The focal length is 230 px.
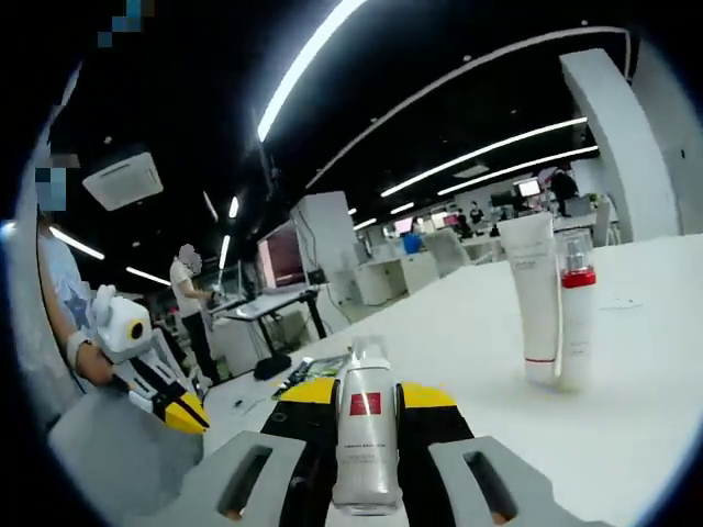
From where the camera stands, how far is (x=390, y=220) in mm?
5330

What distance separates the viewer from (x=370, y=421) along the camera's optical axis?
77 mm

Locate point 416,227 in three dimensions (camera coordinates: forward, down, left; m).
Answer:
(5.085, -1.082, -1.146)

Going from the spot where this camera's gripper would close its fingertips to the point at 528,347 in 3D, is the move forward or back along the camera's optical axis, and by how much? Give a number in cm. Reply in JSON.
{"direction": "forward", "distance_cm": 7.2}

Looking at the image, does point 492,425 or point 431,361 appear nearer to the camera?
point 492,425

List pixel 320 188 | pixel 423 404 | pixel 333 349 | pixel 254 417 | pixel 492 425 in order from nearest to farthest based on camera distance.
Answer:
pixel 423 404
pixel 492 425
pixel 254 417
pixel 333 349
pixel 320 188

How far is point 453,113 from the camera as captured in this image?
8.892ft

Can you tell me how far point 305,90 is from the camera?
1.828 meters

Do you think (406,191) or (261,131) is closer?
(261,131)

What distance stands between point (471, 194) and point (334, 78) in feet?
14.169

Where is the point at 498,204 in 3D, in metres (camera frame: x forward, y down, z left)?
(4.365, -1.567, -2.910)

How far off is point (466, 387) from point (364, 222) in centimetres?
523.7

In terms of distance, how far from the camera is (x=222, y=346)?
1477mm

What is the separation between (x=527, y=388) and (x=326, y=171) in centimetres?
447.4

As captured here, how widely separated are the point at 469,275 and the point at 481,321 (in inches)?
19.11

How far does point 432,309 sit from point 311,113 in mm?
2784

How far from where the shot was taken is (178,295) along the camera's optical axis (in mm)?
1693

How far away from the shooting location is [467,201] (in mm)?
5014

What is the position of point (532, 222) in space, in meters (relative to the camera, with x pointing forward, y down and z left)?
(0.175, -0.051, -0.157)

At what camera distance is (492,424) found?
171 millimetres

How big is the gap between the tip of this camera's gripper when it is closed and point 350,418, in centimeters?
5.2

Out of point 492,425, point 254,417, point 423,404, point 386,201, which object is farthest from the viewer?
point 386,201

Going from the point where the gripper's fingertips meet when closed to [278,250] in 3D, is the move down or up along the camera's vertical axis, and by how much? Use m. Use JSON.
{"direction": "up", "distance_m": 0.150}

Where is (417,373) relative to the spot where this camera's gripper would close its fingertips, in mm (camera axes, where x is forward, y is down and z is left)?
(195, 93, -67)

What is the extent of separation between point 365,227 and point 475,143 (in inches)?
122.45

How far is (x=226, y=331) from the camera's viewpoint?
4.929 feet

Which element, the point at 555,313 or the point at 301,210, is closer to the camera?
the point at 555,313
